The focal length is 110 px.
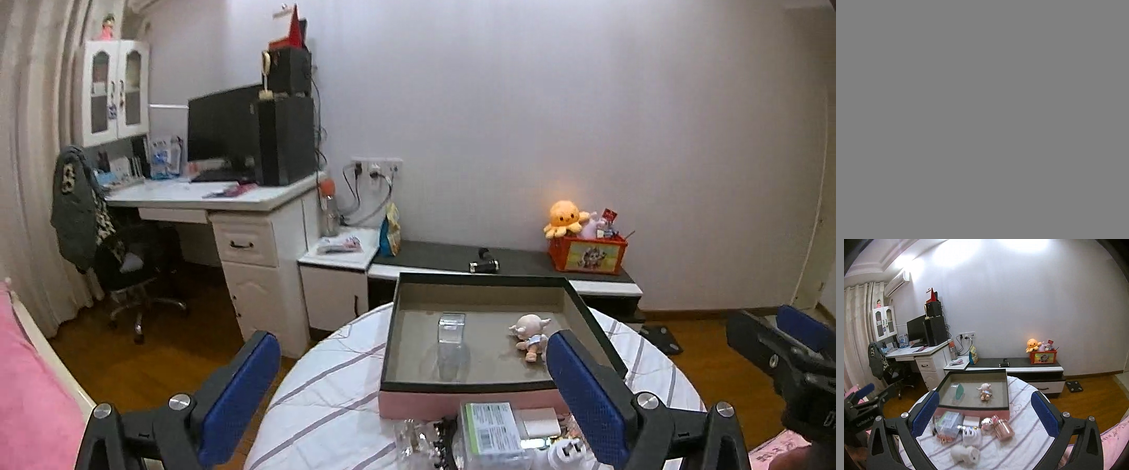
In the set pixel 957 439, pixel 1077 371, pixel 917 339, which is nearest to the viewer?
pixel 957 439

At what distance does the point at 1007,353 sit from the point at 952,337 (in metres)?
0.821

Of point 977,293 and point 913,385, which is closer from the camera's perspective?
point 977,293

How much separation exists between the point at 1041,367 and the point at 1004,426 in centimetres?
106.6

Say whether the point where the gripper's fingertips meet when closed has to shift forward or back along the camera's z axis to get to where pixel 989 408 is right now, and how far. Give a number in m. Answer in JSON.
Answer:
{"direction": "forward", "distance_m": 0.163}

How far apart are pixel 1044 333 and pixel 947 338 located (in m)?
1.333

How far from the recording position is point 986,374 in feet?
1.675

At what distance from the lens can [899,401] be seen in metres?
1.348

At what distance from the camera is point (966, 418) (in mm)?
304

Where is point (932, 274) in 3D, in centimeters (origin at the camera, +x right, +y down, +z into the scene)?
(-81.7, -137.3, 118.0)

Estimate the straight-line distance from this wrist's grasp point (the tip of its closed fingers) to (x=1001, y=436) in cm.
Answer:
18.5

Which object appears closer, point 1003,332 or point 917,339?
point 1003,332

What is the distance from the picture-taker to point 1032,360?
4.057 ft

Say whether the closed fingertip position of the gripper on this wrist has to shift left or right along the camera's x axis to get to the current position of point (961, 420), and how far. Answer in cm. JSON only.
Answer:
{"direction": "left", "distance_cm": 7.0}

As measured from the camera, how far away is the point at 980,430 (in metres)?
0.260

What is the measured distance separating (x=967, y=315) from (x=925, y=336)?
71.7cm

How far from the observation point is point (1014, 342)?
1384 millimetres

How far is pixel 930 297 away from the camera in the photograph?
3.641ft

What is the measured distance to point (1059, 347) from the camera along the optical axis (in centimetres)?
124.8

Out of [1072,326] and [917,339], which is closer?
[1072,326]

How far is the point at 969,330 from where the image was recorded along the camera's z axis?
1.459 metres

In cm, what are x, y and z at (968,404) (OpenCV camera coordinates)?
(-5.8, 16.0, 38.3)

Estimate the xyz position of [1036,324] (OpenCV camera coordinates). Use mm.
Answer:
(655, -454, 1219)

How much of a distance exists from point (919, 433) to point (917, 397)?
5.943 feet

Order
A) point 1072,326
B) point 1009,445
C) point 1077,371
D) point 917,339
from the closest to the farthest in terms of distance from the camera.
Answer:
point 1009,445
point 1072,326
point 1077,371
point 917,339

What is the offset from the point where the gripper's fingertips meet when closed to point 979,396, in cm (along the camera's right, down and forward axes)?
(-2.3, 10.5, 28.4)

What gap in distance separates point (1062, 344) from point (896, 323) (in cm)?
306.9
